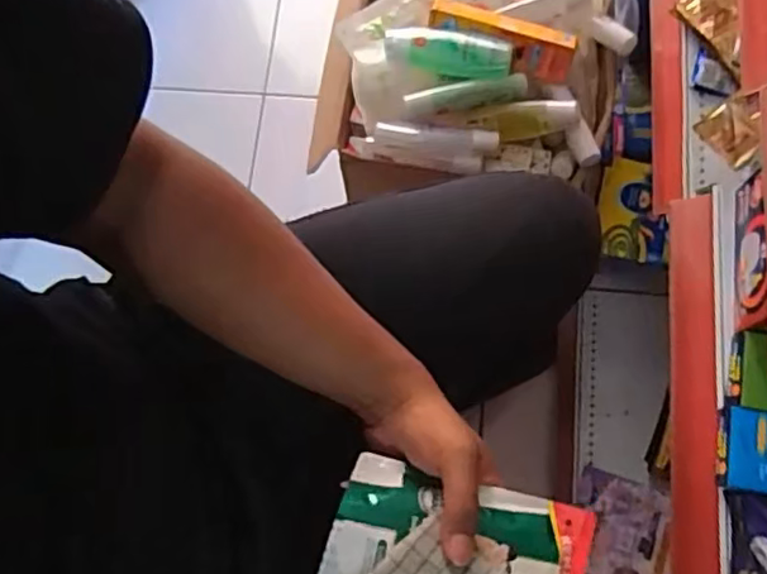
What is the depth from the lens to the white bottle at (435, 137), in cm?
79.1
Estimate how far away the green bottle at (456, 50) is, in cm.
78.4
